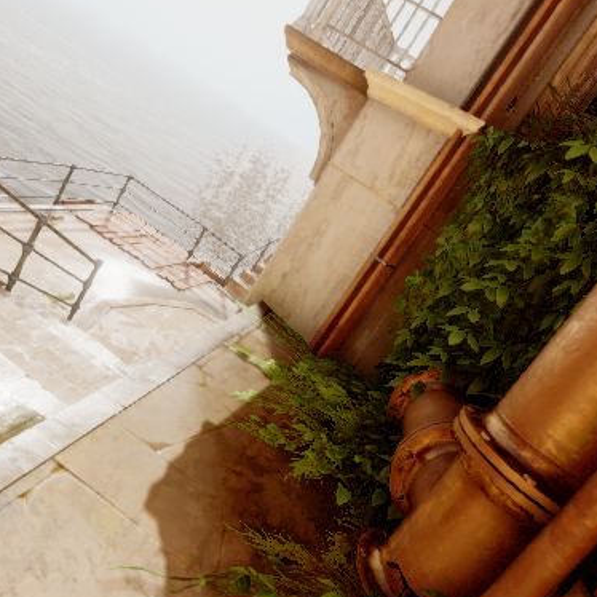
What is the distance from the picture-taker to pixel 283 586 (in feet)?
7.11

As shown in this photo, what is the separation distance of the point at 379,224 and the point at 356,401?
163 centimetres

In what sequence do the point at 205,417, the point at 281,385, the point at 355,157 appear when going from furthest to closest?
1. the point at 355,157
2. the point at 281,385
3. the point at 205,417

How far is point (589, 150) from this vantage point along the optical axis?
11.3ft

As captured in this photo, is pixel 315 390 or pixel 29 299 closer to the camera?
pixel 315 390

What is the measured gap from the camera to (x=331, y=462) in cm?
325

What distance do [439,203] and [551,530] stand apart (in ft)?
10.0

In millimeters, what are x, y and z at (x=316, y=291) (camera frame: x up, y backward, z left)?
(73, -4952, -179)

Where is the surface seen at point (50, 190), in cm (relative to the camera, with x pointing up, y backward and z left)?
(682, -3219, 1565)

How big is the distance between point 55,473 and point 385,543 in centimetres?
165

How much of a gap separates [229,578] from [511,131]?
404cm

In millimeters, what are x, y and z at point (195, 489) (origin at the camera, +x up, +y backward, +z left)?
(-875, -2368, 473)

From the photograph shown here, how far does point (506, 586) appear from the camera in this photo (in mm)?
2025

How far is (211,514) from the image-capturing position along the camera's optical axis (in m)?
2.29

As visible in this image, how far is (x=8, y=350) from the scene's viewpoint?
3.32 m

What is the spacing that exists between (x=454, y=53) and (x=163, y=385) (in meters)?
3.82

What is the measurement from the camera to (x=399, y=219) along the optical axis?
4.45 meters

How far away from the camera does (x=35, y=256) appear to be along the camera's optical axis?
834 centimetres

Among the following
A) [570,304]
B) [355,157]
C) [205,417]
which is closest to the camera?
[205,417]

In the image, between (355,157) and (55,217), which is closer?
(355,157)

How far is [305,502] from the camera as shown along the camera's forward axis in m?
2.76

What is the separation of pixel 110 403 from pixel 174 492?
57 cm

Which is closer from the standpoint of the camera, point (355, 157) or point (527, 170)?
point (527, 170)
